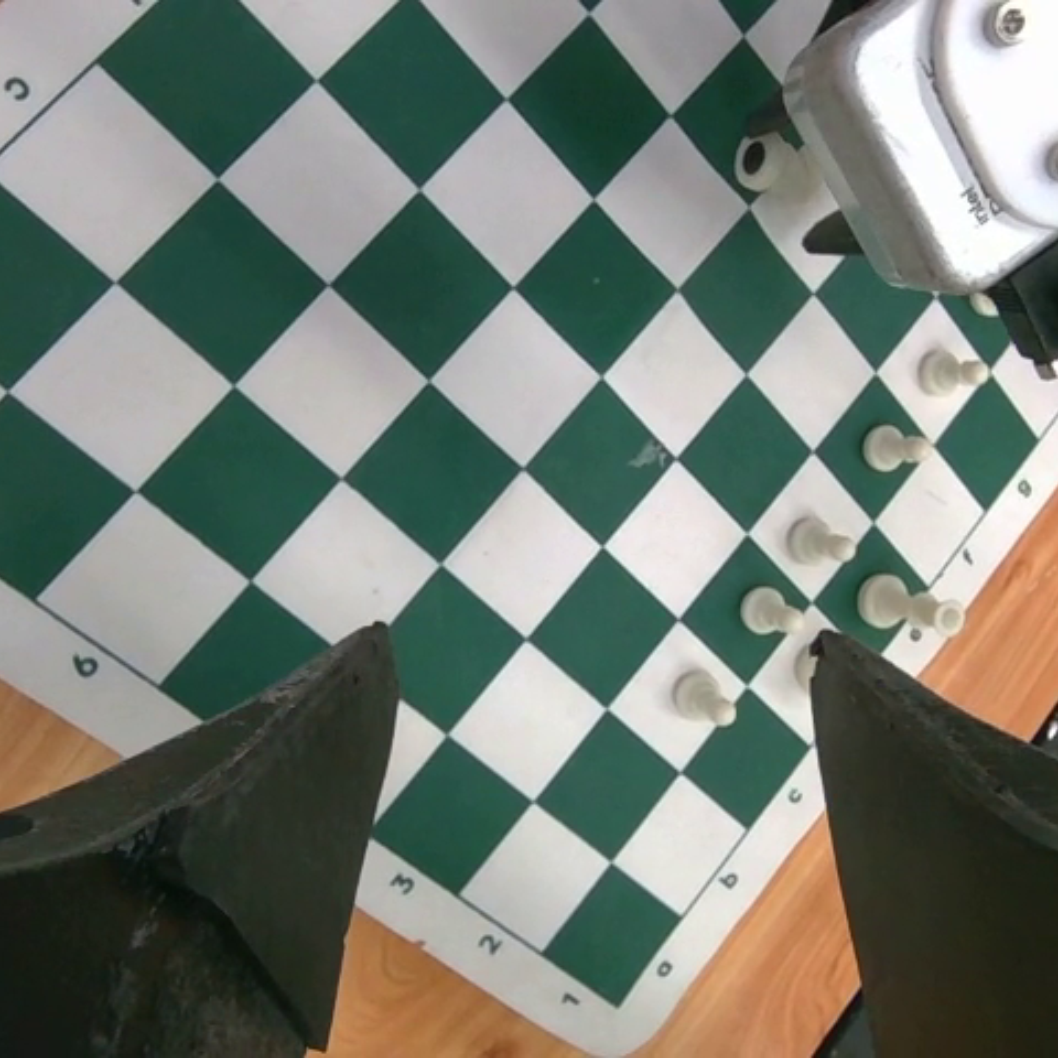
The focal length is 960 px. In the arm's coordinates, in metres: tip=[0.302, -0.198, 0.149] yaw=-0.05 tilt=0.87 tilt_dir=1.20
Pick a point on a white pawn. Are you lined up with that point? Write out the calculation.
White pawn: pixel (702, 704)
Going straight down, the gripper lands at: (433, 557)
Offset right in the picture ≈ 0.085 m
Offset up in the picture ≈ -0.049 m
Picture right, in the arm's axes = (cos(yaw), sin(yaw)) = (cos(-0.05), sin(-0.05)) = (0.999, -0.050)
Picture up, in the arm's axes = (-sin(yaw), cos(yaw)) = (0.050, 0.999)
Move = offset right × picture right + offset up × picture up = 0.085 × (0.999, -0.050) + (-0.049) × (0.050, 0.999) = (0.082, -0.053) m
Goal = tip + move = (0.302, -0.198) + (0.082, -0.053) = (0.384, -0.251) m
Length of the move = √(0.082² + (-0.053)²) = 0.098 m
Lined up (within 0.02 m)? 0.098 ≥ 0.02, so no
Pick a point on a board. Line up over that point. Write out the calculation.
Board: pixel (281, 325)
Going straight down, the gripper lands at: (433, 557)
Offset right in the picture ≈ -0.042 m
Offset up in the picture ≈ 0.063 m
Picture right, in the arm's axes = (cos(yaw), sin(yaw)) = (cos(-0.05), sin(-0.05)) = (0.999, -0.050)
Picture up, in the arm's axes = (-sin(yaw), cos(yaw)) = (0.050, 0.999)
Move = offset right × picture right + offset up × picture up = -0.042 × (0.999, -0.050) + 0.063 × (0.050, 0.999) = (-0.039, 0.065) m
Goal = tip + move = (0.302, -0.198) + (-0.039, 0.065) = (0.263, -0.133) m
Length of the move = √((-0.039)² + 0.065²) = 0.076 m
Already lined up (within 0.02 m)? 0.076 ≥ 0.02, so no
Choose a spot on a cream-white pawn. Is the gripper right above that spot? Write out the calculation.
Cream-white pawn: pixel (948, 373)
Going straight down, the gripper lands at: (433, 557)
Offset right in the picture ≈ 0.180 m
Offset up in the picture ≈ 0.061 m
Picture right, in the arm's axes = (cos(yaw), sin(yaw)) = (cos(-0.05), sin(-0.05)) = (0.999, -0.050)
Picture up, in the arm's axes = (-sin(yaw), cos(yaw)) = (0.050, 0.999)
Move = offset right × picture right + offset up × picture up = 0.180 × (0.999, -0.050) + 0.061 × (0.050, 0.999) = (0.183, 0.052) m
Goal = tip + move = (0.302, -0.198) + (0.183, 0.052) = (0.485, -0.146) m
Length of the move = √(0.183² + 0.052²) = 0.190 m
Lined up (within 0.02 m)? 0.190 ≥ 0.02, so no
